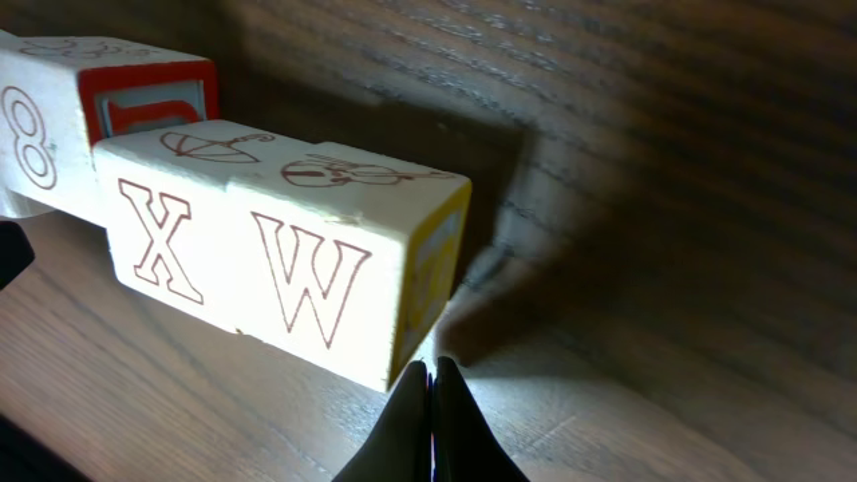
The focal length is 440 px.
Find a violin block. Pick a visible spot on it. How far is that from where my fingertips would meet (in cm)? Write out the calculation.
Where the fingertips would meet: at (423, 398), depth ≈ 9.5 cm
Violin block: at (284, 234), depth ≈ 6.4 cm
Forward = object depth - fingertip depth = 6.4 - 9.5 = -3.1 cm
Right of the fingertips ≈ -2.0 cm
Down from the fingertips ≈ -3.5 cm
Distance = sqrt(forward^2 + right^2 + down^2) = sqrt((-3.1)^2 + (-2.0)^2 + (-3.5)^2) = 5.1 cm
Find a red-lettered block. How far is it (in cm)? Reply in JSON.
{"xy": [94, 89], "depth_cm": 7.5}
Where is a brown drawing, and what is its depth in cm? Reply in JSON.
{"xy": [323, 172], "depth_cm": 7.2}
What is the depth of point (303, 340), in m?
0.071
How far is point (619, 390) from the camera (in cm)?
8.6
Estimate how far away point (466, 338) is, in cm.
9.6
